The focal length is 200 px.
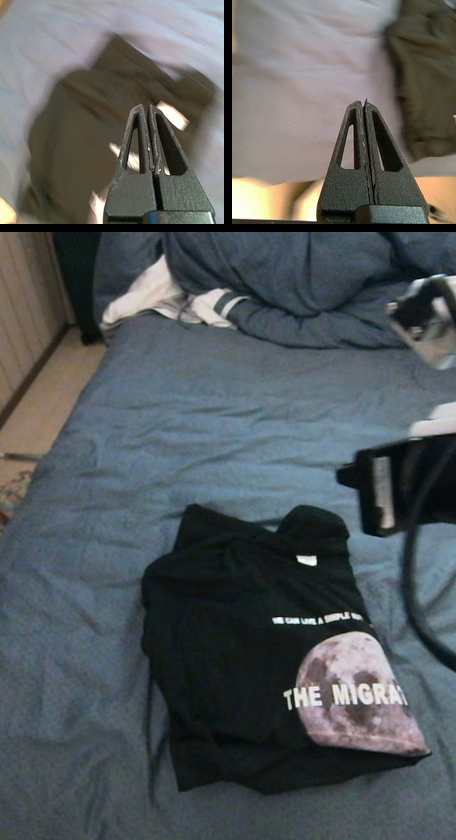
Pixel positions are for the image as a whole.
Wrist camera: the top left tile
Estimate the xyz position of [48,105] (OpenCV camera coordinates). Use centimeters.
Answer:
(-11.2, -1.2, 36.7)

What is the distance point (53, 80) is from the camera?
1.258 feet

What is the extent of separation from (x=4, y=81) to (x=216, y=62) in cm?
40.8

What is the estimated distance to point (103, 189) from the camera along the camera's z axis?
11.70 inches

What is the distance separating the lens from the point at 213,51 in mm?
357

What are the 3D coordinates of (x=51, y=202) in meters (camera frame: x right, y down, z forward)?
(-0.092, 0.141, 0.316)

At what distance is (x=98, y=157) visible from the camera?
30.8cm

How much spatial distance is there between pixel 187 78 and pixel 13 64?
34.2 cm

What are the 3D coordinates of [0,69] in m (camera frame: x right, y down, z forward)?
(-0.225, -0.086, 0.425)

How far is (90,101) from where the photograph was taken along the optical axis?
13.59 inches

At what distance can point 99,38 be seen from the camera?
39.2 cm

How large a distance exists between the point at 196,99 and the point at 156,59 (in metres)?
0.103

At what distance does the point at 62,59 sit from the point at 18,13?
162 mm

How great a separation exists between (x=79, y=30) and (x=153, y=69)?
168 millimetres

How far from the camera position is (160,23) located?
384 mm

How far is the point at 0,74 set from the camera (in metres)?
0.420

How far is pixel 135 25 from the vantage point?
38.9 centimetres

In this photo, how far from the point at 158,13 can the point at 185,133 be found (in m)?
0.241
